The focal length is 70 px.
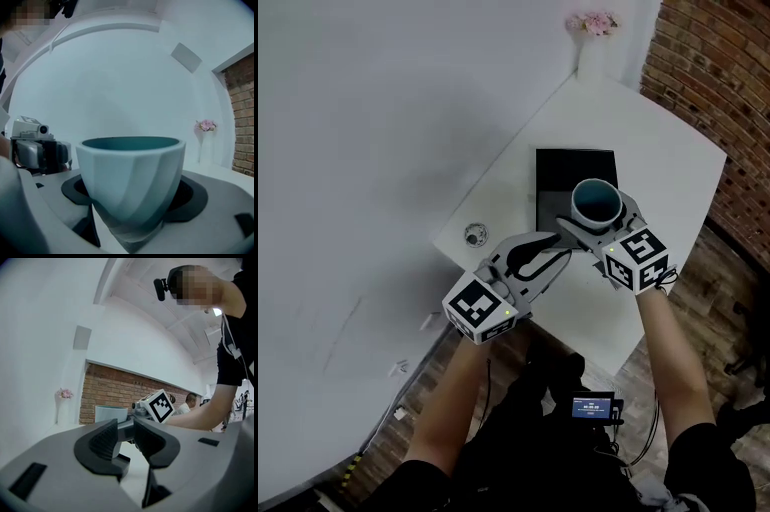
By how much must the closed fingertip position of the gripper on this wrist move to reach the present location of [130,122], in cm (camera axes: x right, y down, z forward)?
(1.5, -7.6, 27.7)

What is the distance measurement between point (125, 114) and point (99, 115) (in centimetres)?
13.9

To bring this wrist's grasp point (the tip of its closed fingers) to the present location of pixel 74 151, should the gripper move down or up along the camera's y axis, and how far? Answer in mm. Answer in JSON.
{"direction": "down", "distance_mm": 87}

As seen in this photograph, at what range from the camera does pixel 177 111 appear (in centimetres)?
38.8

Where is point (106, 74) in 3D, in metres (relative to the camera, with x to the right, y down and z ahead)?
(-0.128, -0.316, 0.395)

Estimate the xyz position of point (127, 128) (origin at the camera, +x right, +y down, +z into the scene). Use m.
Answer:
(0.001, 0.006, 0.381)

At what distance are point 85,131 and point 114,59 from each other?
1.605 feet

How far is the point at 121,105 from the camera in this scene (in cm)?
38.7

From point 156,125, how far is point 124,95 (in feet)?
0.779

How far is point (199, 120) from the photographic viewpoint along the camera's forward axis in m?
0.385

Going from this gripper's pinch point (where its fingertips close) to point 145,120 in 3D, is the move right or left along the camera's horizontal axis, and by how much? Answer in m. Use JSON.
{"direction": "right", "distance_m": 0.096}

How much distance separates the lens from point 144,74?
1.304 ft

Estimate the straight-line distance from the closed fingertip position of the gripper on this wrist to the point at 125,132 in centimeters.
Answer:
27.5

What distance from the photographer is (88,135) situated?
0.378 metres

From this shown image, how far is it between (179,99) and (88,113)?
0.551m

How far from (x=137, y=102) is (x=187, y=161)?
0.492m

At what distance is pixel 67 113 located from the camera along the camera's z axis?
38.3cm

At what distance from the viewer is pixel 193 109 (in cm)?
39.0

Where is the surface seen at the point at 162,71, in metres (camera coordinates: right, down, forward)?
(0.235, -0.377, 0.401)

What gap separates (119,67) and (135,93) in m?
0.211

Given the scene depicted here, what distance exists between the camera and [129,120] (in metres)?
0.383

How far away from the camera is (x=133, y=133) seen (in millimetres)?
380
